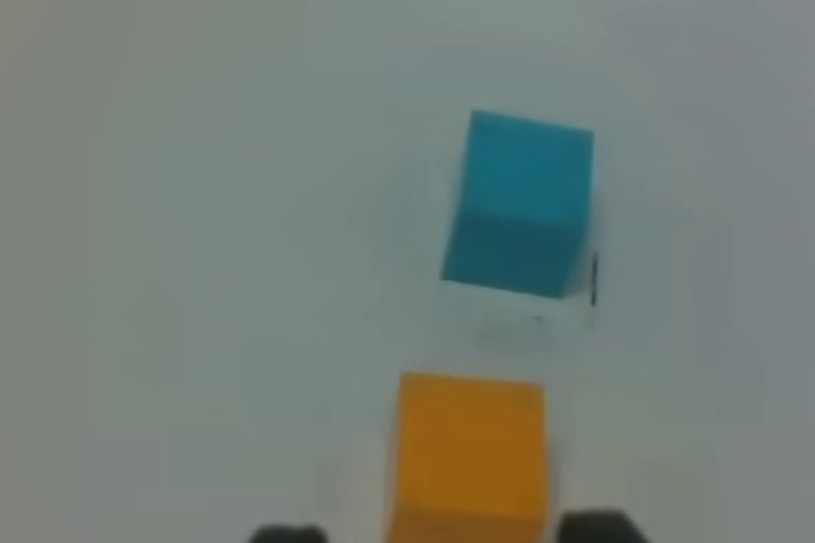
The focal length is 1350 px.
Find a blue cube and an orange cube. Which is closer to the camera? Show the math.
Blue cube: at (519, 201), depth ~ 41.2 cm
Orange cube: at (466, 472), depth ~ 35.0 cm
Comparison: 35.0 < 41.2
Answer: orange cube
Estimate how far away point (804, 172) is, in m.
0.492
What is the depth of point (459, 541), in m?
0.358
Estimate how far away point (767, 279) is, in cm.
45.8
